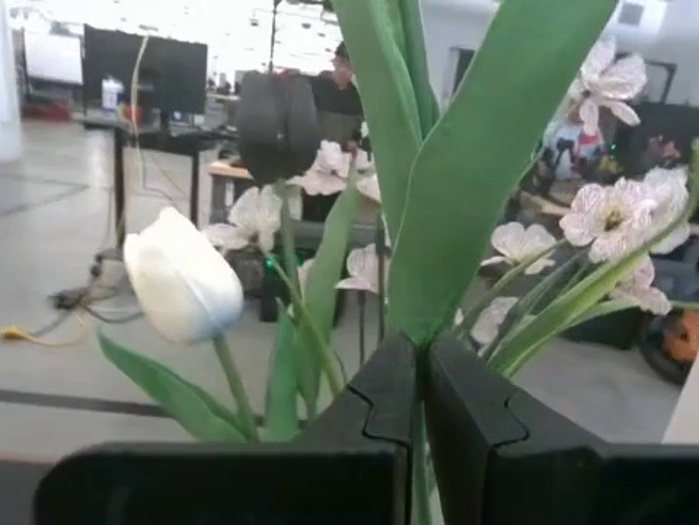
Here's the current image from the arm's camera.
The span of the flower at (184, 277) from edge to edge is 0.044 metres.
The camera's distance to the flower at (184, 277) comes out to 0.157 metres.
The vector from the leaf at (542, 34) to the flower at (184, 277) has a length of 0.126 metres.
